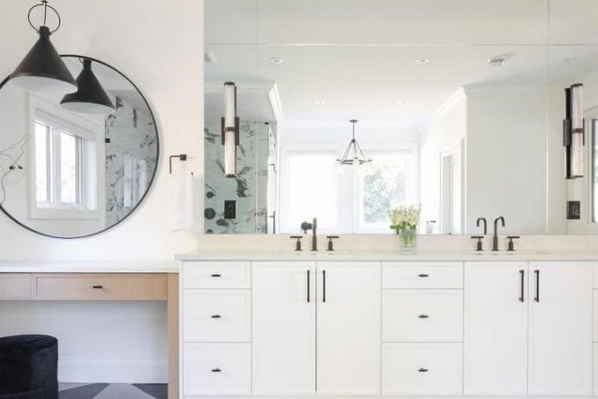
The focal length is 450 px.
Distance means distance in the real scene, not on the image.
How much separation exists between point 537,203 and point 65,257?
3.19m

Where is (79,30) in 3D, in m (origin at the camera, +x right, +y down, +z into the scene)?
(-1.49, -1.14, 3.12)

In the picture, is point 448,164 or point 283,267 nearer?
point 283,267

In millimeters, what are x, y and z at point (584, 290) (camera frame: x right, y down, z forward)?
(1613, 521, 2558)

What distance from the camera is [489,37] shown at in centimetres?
309

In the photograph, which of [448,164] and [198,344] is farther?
[448,164]

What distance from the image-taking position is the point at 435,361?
2512mm

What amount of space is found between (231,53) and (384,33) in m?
1.03

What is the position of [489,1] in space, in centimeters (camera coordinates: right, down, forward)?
(126, -130, 311)

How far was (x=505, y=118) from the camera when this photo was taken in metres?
3.07

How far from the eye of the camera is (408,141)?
3018 millimetres

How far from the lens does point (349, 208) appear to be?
302 cm

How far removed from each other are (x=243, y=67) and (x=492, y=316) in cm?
219

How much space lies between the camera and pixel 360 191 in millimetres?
3028

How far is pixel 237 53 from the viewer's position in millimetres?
3080

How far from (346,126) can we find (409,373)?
62.8 inches

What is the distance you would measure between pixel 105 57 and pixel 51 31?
404 millimetres

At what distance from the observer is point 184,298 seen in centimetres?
250

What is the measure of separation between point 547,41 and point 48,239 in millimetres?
3607

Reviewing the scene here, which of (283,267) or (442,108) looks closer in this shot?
(283,267)

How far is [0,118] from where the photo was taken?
302 centimetres
